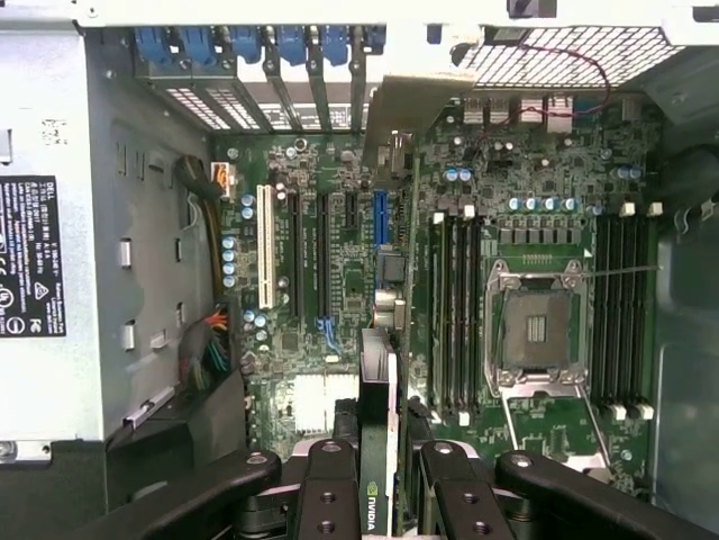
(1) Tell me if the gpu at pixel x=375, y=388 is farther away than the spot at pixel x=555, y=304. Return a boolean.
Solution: false
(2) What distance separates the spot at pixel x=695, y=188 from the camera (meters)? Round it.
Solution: 0.29 m
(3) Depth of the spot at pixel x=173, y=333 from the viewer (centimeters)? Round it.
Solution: 25 cm
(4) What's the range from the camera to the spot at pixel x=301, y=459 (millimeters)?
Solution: 107 mm
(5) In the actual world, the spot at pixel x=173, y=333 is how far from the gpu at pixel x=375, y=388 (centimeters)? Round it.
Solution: 17 cm
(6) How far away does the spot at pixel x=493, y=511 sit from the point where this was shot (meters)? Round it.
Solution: 0.08 m
